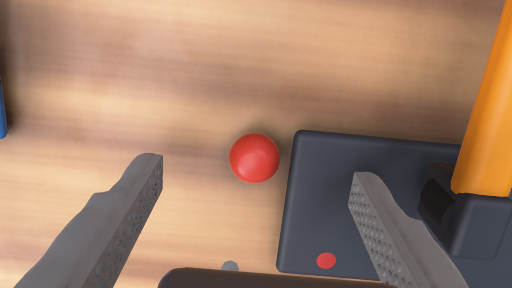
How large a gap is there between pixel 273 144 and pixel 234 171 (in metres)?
0.022

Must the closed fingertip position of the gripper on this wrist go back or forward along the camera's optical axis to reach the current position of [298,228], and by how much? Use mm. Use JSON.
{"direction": "forward", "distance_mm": 26}

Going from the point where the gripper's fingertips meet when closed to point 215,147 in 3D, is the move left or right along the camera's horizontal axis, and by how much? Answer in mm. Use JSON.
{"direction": "left", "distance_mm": 21}

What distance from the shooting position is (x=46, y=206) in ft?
0.670

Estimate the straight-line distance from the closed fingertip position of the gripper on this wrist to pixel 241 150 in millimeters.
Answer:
15

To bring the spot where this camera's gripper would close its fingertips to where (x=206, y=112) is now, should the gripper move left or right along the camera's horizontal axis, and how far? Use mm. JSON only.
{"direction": "left", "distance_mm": 24}

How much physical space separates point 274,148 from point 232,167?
0.069ft

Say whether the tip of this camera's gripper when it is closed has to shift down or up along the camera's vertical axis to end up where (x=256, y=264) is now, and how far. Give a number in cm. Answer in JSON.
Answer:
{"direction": "down", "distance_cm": 5.1}

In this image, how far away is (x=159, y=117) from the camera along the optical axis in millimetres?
187

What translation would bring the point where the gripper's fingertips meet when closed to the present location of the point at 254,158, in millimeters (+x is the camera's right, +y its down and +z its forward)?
(-1, -9, 4)

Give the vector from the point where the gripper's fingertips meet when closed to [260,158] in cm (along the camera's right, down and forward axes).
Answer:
(0.1, -0.9, 0.4)

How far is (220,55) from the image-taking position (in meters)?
0.176

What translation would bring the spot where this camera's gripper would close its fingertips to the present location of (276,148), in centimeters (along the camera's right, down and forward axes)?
(0.9, -1.4, 1.1)

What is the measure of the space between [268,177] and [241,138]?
0.022m

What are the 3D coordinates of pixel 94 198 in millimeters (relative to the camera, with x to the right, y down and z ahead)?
(-51, 17, 124)

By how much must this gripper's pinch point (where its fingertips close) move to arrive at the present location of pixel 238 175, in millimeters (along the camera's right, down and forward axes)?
(-9, -1, 9)

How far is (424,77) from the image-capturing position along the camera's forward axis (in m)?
0.179

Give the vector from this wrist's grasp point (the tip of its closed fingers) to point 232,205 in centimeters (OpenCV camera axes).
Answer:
(-1.3, 1.6, 3.5)

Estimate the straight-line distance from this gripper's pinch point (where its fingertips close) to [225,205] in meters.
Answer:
0.042

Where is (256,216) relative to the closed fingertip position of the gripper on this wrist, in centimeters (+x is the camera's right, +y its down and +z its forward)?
(0.0, 2.3, 3.7)
